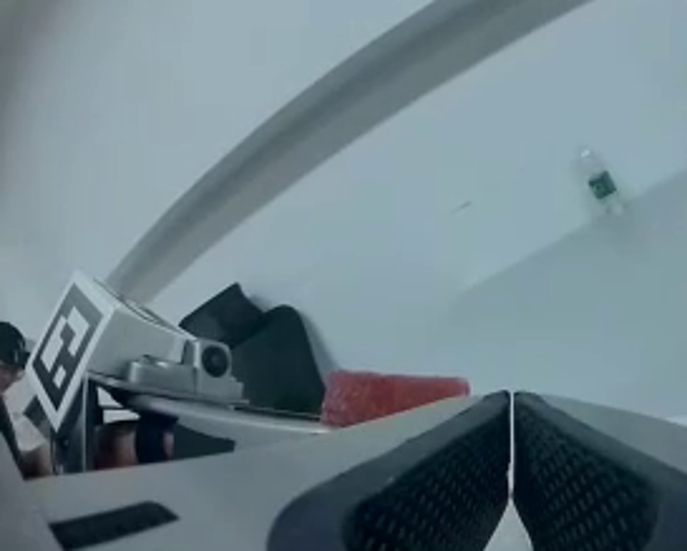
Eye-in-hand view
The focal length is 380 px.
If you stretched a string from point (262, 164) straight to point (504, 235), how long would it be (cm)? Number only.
80.6
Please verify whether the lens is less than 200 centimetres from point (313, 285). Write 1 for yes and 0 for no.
1
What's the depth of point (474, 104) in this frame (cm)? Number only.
92.3
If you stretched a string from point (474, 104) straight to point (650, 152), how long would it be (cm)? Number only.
51.3
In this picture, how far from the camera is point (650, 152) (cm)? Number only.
72.9
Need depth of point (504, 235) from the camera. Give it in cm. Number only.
99.2
